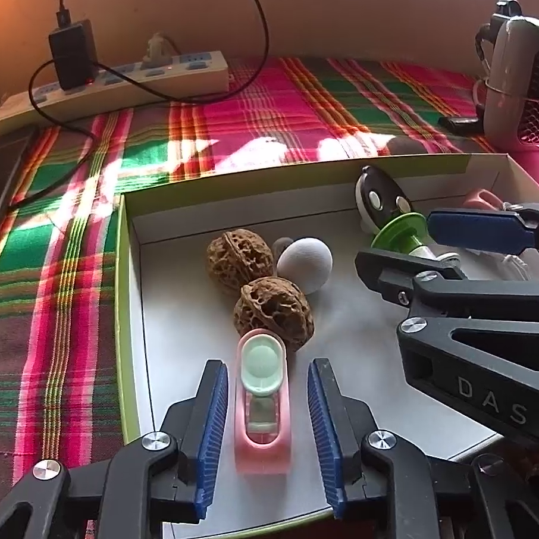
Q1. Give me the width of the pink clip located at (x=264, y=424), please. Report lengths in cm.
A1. 1.7 cm

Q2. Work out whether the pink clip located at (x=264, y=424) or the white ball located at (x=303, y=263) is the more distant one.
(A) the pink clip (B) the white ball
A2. (B) the white ball

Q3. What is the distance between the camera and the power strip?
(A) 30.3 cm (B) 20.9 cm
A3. (A) 30.3 cm

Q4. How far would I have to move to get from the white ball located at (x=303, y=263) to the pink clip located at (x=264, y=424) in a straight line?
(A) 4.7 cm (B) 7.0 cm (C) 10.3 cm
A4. (B) 7.0 cm

